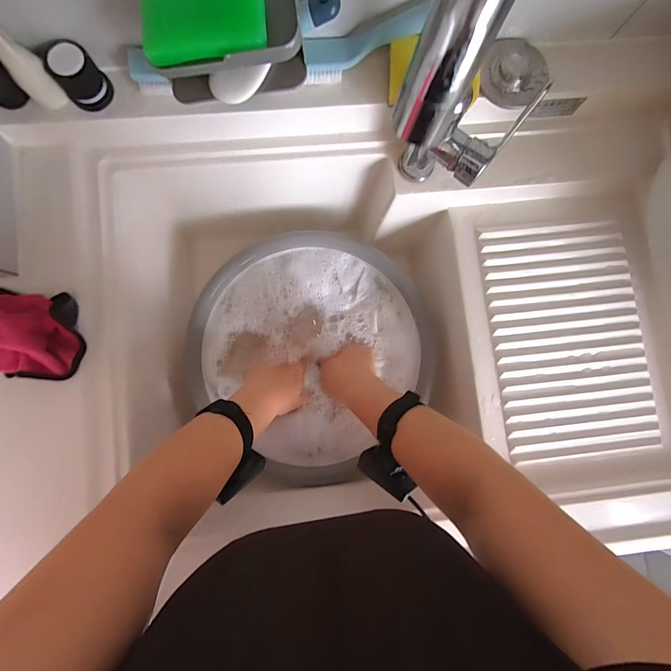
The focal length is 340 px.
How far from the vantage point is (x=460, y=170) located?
0.382 meters

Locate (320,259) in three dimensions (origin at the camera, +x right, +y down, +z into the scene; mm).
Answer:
(-24, -121, 545)

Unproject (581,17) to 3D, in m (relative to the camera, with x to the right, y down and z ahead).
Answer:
(0.311, -0.401, 0.433)

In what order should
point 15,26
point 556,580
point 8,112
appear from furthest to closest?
1. point 8,112
2. point 15,26
3. point 556,580

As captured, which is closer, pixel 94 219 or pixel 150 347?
pixel 94 219

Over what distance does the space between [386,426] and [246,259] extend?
33.9 cm

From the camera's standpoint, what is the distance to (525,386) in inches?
18.33

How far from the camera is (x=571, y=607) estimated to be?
192 millimetres

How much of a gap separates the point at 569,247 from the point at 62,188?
68.2cm

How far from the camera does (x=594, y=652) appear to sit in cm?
17.1

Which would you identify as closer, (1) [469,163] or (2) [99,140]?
(1) [469,163]

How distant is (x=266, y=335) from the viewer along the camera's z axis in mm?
542

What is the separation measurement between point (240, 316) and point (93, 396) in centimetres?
21.9

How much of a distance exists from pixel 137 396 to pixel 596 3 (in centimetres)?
74.5

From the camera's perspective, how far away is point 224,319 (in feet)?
1.764

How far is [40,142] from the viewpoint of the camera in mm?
416

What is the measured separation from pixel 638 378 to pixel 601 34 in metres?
0.448

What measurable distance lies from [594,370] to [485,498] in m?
0.322

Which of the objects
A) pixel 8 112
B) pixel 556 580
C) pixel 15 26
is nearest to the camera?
pixel 556 580

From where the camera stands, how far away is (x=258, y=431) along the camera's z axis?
0.421 meters

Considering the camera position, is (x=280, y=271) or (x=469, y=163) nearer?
(x=469, y=163)

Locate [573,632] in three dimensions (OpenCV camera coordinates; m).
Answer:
(0.126, 0.157, 0.182)

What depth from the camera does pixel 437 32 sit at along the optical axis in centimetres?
36.0
